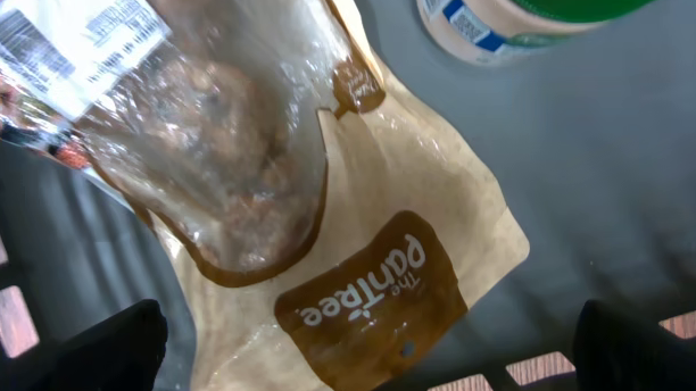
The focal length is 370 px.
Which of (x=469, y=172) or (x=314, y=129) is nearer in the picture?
(x=314, y=129)

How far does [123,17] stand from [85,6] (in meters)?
0.011

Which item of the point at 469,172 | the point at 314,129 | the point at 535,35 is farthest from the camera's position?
the point at 469,172

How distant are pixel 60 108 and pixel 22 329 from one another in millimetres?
89

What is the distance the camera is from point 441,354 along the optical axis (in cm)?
17.4

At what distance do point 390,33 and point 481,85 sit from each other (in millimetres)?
47

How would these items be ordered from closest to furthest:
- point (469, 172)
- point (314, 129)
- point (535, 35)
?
1. point (535, 35)
2. point (314, 129)
3. point (469, 172)

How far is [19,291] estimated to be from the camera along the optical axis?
146 mm

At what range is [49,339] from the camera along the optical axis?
152 mm

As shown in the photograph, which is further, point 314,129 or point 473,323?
point 473,323

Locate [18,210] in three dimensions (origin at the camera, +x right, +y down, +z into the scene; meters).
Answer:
(-0.135, 0.006, 0.151)

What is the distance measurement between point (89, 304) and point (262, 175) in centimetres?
10.3

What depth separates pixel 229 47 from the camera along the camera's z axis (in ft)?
0.440

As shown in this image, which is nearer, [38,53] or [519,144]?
[38,53]

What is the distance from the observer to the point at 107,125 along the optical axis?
5.14 inches

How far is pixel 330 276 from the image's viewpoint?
0.461ft

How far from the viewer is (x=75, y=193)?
161 mm

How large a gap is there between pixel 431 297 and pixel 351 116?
0.080m

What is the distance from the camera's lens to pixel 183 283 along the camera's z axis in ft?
0.491

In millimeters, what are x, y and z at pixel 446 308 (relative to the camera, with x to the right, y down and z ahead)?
(42, 49, 159)

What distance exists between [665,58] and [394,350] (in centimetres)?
18.3

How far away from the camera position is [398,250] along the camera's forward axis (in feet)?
0.474

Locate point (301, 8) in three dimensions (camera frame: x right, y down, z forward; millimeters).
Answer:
(-17, -71, 139)
